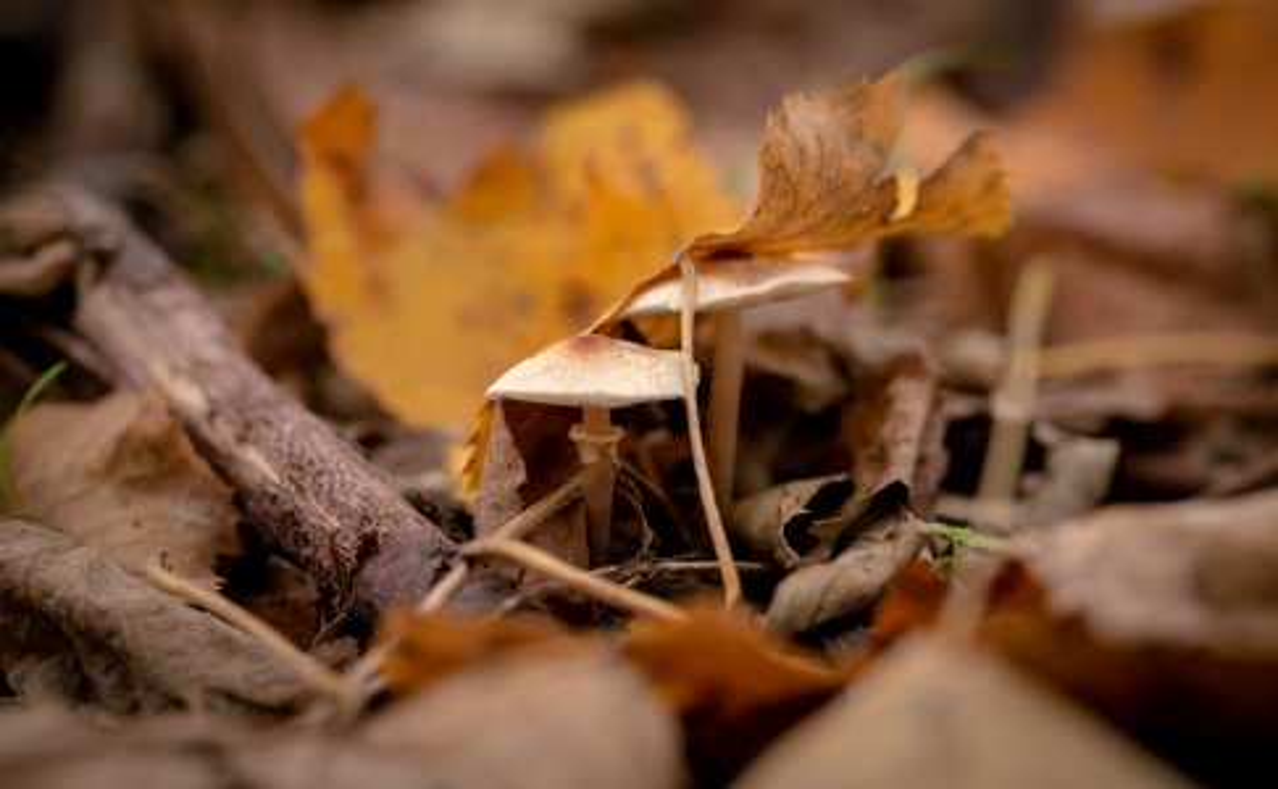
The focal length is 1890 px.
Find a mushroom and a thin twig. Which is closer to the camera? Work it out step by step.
Mushroom: pixel (729, 335), depth ≈ 24.9 cm
Thin twig: pixel (1003, 445), depth ≈ 28.1 cm
Depths: 24.9 < 28.1
Answer: mushroom
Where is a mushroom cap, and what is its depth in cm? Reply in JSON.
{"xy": [737, 285], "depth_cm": 23.3}
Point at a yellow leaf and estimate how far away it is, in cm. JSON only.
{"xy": [495, 243], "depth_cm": 34.6}
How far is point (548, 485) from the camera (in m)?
0.236
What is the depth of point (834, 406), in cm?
27.4
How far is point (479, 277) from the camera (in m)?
0.337
